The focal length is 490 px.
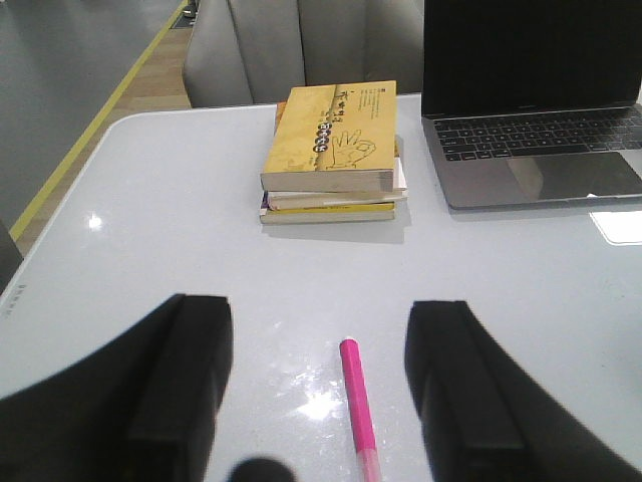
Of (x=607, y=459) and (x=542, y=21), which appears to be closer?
(x=607, y=459)

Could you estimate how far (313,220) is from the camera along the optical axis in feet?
1.815

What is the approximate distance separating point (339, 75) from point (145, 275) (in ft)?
2.208

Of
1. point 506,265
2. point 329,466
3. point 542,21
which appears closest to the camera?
point 329,466

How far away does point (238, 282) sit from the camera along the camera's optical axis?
1.623 ft

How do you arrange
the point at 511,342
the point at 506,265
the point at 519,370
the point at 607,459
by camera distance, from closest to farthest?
the point at 607,459, the point at 519,370, the point at 511,342, the point at 506,265

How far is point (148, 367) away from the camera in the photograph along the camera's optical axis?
0.086m

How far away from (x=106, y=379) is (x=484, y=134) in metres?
0.647

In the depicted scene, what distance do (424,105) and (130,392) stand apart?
0.670 meters

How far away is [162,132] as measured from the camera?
0.741 m

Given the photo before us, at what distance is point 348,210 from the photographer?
54.6 centimetres

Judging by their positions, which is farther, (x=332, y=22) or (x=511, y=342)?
(x=332, y=22)

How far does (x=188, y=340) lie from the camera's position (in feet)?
0.316

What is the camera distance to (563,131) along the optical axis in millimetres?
650

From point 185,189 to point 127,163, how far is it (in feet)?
0.382

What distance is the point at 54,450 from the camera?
2.39 inches

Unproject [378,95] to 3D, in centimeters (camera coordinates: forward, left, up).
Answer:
(63.7, -7.4, 15.9)

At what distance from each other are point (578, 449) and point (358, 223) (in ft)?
1.588

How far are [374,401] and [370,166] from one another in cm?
23.7

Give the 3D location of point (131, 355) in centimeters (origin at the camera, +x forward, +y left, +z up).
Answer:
(8.4, 3.2, -2.3)

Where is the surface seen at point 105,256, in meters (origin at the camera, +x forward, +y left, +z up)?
(0.538, 0.235, -0.041)

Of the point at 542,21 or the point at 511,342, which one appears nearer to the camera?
the point at 511,342

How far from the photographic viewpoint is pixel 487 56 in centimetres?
66.2
